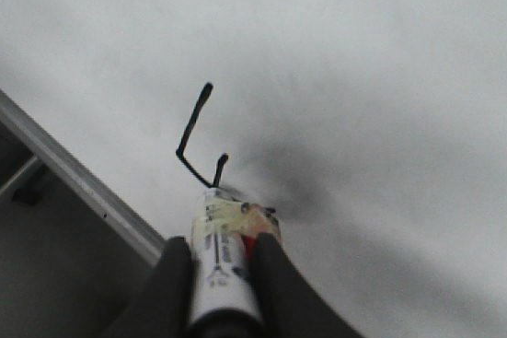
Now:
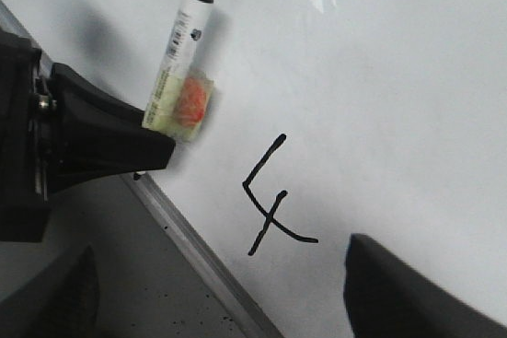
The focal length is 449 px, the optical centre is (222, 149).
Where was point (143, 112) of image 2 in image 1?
moved
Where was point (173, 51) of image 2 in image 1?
moved
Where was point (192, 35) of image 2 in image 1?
moved
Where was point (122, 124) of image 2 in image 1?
moved
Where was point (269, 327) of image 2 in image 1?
hidden
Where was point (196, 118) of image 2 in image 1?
moved
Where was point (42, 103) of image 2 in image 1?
moved
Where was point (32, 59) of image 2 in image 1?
moved
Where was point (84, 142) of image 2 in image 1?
moved
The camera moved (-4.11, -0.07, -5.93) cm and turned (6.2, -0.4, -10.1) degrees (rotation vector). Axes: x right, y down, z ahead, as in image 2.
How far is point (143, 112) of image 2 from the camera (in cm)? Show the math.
Same point in image 1: it moved, so can't triangulate
Depth by eye ≈ 26.0 cm
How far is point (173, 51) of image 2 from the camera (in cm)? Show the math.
Same point in image 1: it moved, so can't triangulate
Depth by eye ≈ 24.7 cm
